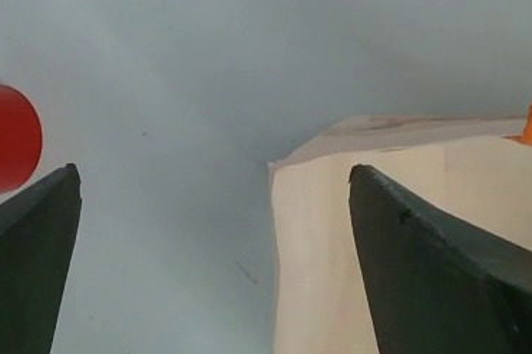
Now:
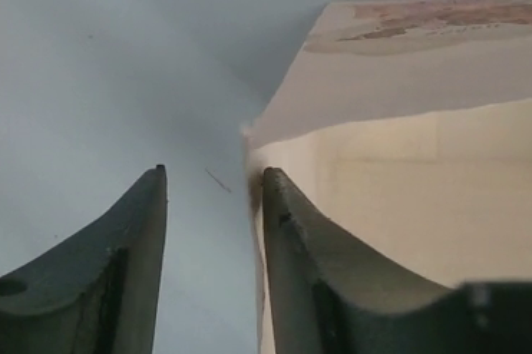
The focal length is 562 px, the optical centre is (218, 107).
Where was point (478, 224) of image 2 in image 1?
hidden
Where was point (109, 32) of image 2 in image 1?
[159, 130]
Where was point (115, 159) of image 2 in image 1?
[152, 245]
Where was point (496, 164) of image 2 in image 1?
hidden
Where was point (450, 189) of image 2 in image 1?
hidden
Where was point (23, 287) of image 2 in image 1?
on the gripper
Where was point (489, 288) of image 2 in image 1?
on the gripper
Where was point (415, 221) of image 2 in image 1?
hidden
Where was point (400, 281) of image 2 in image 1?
on the gripper
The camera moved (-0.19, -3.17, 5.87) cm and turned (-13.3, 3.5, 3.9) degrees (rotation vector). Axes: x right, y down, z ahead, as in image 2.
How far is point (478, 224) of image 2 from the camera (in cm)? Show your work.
Match in image 1: hidden, so can't triangulate
Depth by eye ≈ 37.2 cm
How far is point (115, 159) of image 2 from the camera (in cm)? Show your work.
Match in image 1: (152, 245)
Lens distortion: small
With the camera's turn undone = (152, 245) rotated by (13.3, -3.5, -3.9) degrees = (124, 118)
Shift in y = 118 - 159 = -41 px
Pixels from centre = 118 - 107 = 11 px
Depth = (focal length * move down - pixels from centre * move ahead) / shift = (562 * (-3.17) - 11 * 5.87) / (-41) = (-1781.54 - 64.57) / (-41) = -1846.11 / (-41) = 45.0 cm
